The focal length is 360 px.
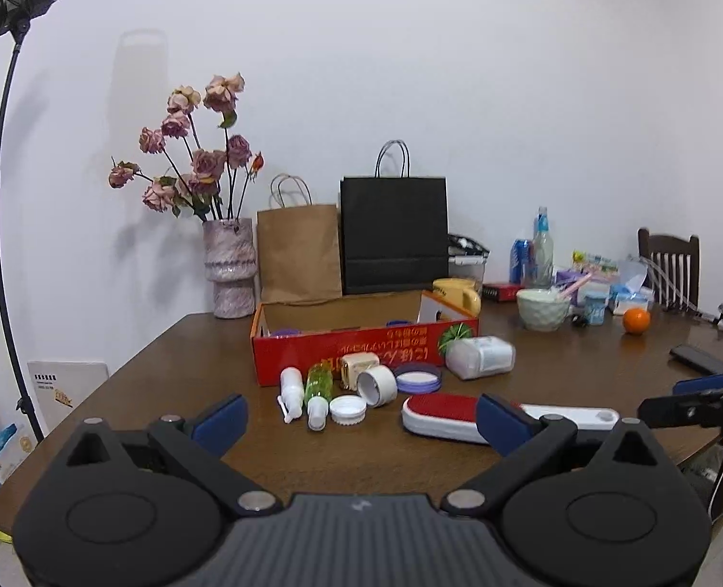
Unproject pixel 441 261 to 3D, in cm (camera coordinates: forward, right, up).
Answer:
(84.6, 19.1, 7.7)

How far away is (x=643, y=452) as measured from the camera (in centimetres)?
6.4

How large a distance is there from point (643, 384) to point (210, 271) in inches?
34.51

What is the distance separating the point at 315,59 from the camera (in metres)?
0.821

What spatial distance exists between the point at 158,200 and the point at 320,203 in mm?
407

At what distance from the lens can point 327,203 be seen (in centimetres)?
90.0

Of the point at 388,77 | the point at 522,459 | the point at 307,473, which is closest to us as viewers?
the point at 522,459

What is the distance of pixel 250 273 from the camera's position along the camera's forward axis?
822 mm

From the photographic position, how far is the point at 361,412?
1.184 ft

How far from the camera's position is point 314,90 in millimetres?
840

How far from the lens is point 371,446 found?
321 mm

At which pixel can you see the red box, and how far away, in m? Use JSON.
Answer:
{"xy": [364, 346], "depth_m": 0.470}

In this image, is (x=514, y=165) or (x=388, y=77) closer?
(x=388, y=77)

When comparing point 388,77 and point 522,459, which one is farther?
point 388,77

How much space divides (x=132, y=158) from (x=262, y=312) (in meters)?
0.658

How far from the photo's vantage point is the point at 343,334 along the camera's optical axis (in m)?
0.460

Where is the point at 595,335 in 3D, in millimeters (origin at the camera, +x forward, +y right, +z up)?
(594, 462, -79)

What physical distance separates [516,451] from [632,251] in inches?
54.06
